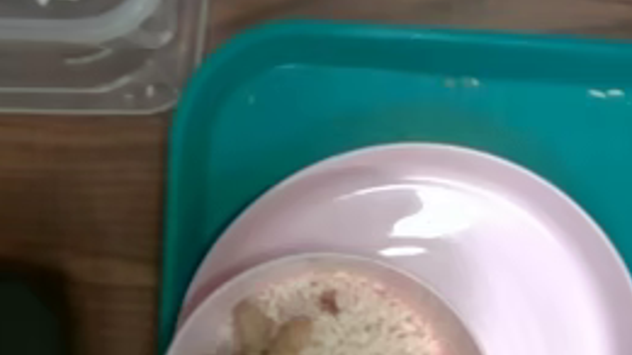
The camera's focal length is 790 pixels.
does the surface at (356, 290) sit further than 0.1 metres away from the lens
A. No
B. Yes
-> B. Yes
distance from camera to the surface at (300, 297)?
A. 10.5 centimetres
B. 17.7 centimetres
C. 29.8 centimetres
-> C. 29.8 centimetres
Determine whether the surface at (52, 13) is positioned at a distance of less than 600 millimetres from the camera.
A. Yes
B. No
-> A. Yes
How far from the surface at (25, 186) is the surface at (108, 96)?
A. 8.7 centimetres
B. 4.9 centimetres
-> B. 4.9 centimetres
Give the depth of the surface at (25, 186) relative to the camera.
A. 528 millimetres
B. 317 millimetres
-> B. 317 millimetres
